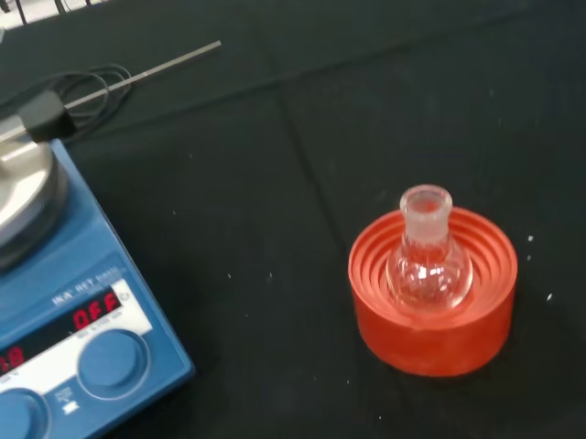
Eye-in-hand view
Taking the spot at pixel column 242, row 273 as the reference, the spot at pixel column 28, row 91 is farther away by 0.252 m.
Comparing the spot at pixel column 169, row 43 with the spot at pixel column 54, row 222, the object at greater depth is the spot at pixel column 169, row 43.
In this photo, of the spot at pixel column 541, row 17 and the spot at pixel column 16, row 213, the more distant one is the spot at pixel column 541, row 17.
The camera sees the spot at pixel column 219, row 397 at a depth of 0.343 m.
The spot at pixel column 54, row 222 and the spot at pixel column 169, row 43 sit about 0.367 m from each other.
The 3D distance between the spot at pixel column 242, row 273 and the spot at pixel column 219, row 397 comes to 0.096 m.
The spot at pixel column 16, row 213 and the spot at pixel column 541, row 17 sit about 0.519 m from each other.
